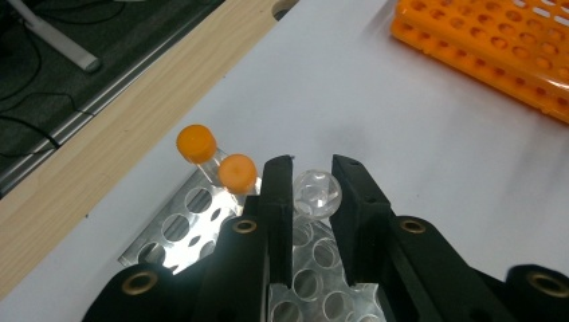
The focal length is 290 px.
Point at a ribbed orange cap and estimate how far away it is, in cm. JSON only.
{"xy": [196, 144], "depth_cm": 16.3}
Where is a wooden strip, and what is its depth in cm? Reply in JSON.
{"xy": [50, 201], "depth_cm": 30.0}
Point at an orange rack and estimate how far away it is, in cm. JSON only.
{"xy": [501, 39], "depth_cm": 29.7}
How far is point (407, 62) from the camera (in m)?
0.342
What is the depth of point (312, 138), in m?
0.305
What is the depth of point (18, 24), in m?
1.236
